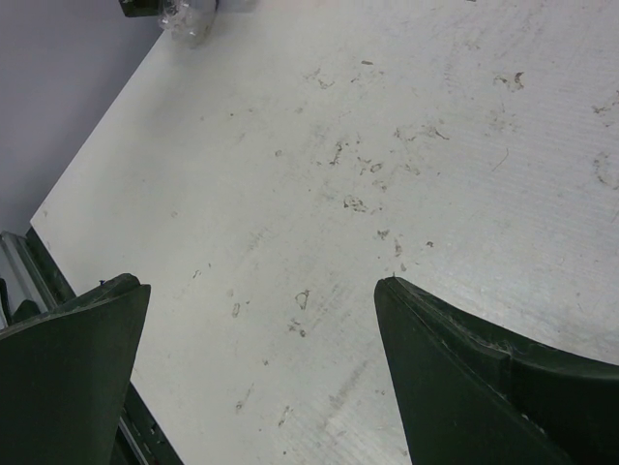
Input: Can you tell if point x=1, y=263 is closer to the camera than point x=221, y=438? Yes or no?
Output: No.
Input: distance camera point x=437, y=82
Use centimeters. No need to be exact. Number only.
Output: 33
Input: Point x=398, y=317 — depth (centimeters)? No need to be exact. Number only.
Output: 13
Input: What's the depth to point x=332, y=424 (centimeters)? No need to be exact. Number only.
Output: 26
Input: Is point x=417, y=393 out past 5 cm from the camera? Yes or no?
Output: Yes.
